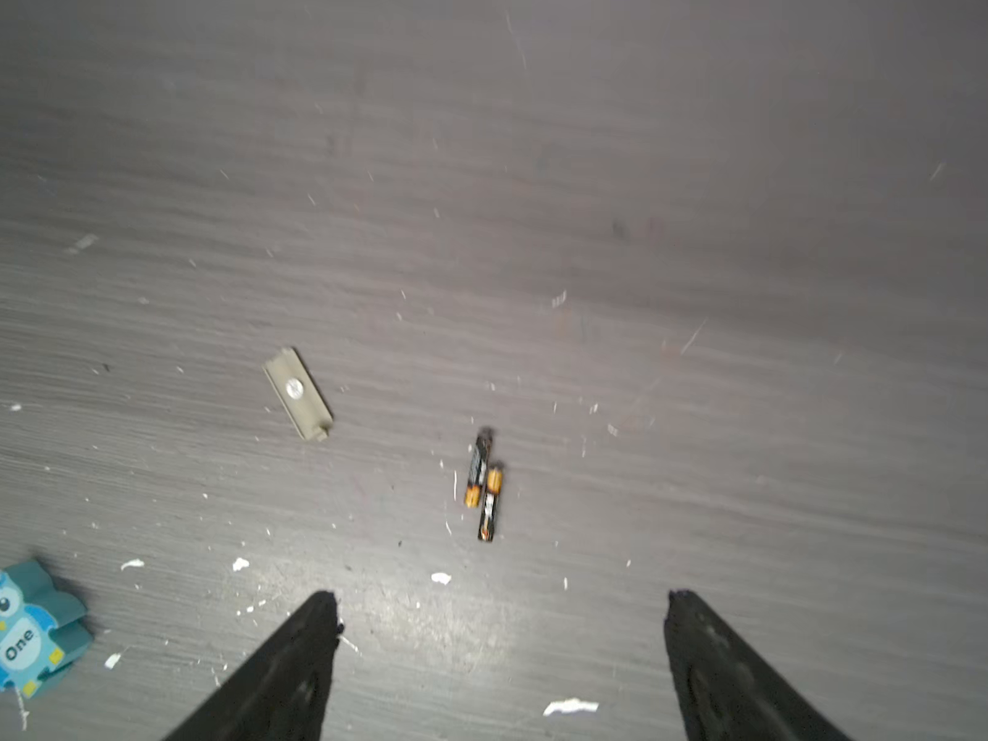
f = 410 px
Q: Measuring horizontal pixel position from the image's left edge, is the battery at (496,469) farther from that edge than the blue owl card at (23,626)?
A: yes
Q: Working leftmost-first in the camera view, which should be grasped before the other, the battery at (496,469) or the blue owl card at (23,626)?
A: the blue owl card
